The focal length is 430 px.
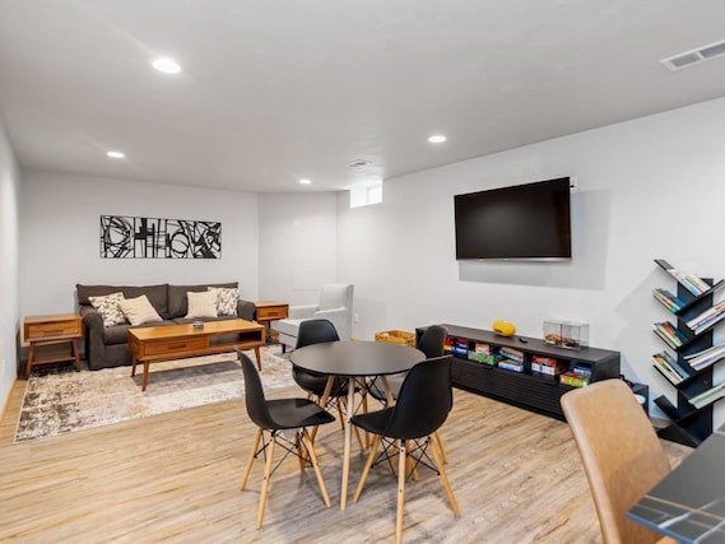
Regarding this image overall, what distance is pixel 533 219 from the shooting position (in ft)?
13.6

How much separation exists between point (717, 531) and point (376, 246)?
5636 mm

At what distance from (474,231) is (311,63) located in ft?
9.10

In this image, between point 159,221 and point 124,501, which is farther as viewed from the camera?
point 159,221

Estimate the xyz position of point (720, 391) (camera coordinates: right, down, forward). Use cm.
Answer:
(254, 85, 306)

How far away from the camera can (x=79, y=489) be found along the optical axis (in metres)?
2.42

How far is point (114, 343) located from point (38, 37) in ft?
12.0

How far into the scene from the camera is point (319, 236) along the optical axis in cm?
722

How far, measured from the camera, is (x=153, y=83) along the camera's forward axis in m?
2.79

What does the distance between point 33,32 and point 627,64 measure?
10.9 ft

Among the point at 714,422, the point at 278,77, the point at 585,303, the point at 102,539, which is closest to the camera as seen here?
the point at 102,539

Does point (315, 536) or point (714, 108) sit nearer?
point (315, 536)

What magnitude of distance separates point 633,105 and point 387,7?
91.7 inches

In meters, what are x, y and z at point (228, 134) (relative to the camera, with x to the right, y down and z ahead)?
(-1.23, -1.26, 3.89)

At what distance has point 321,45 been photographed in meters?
2.34

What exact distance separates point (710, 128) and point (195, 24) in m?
3.60

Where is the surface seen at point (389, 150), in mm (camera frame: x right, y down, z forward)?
(283, -1289, 4545)

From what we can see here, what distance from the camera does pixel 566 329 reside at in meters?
3.96

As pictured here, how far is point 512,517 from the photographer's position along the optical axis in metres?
2.21

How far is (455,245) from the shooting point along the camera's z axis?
507 centimetres

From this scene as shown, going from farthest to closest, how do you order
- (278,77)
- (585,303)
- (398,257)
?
1. (398,257)
2. (585,303)
3. (278,77)

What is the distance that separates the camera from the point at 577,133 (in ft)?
13.1
